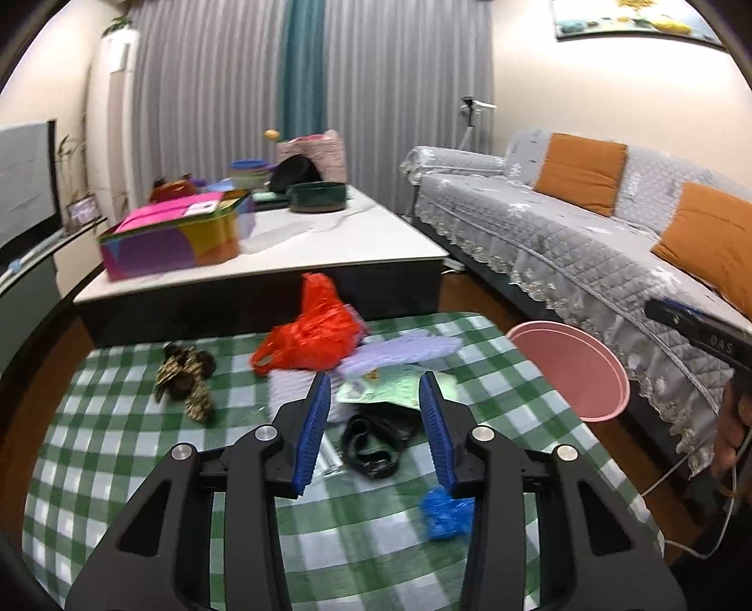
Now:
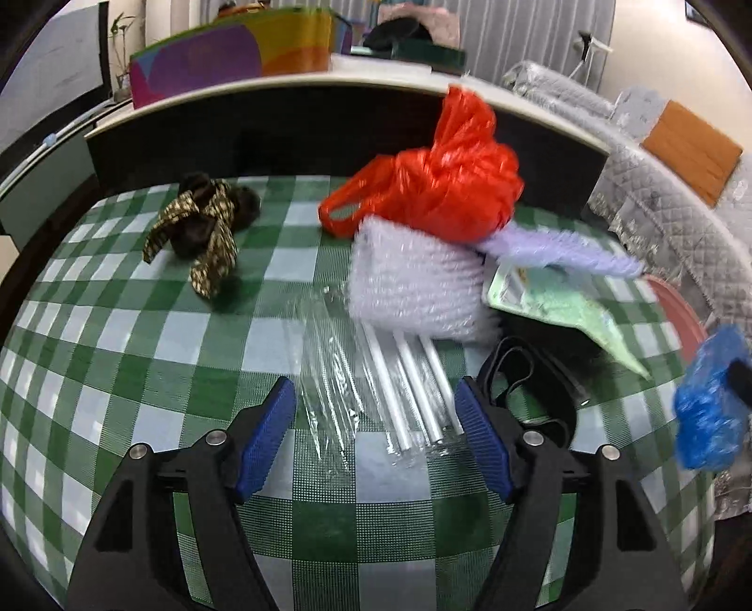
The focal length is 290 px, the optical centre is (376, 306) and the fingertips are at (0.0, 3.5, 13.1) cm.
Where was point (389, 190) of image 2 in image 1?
[283, 348]
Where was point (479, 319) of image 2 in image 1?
[342, 409]
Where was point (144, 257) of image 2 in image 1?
[154, 401]
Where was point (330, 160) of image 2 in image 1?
[251, 318]
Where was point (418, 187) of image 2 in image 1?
[296, 346]
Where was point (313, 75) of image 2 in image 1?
[230, 268]
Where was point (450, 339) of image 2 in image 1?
[327, 422]
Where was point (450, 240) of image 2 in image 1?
[320, 370]
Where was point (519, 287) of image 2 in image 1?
[363, 385]
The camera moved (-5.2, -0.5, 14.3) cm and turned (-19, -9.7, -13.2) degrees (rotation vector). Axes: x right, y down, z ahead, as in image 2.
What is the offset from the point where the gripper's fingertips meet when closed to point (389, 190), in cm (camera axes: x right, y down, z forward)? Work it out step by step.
Match in image 1: (283, 348)
Lens distortion: too large to triangulate
Depth ≈ 15.7 cm
Right of the camera ≈ 0.8 cm
Down from the camera ≈ -6.7 cm
Offset = (right, down, depth) − fingertips = (0.8, -6.7, 15.7) − (0.0, 3.5, 13.1) = (0.8, -10.2, 2.6) cm
Would the fingertips close on that exact spot? no
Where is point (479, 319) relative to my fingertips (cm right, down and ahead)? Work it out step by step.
Match in image 1: (342, 409)
Lens distortion: too large to triangulate
Depth ≈ 14.1 cm
Right of the camera ≈ 5.2 cm
Down from the camera ≈ 0.6 cm
Offset = (right, down, depth) − fingertips = (5.2, 0.6, 14.1) − (0.0, 3.5, 13.1) = (5.2, -2.9, 1.0) cm
Would the fingertips close on that exact spot? no
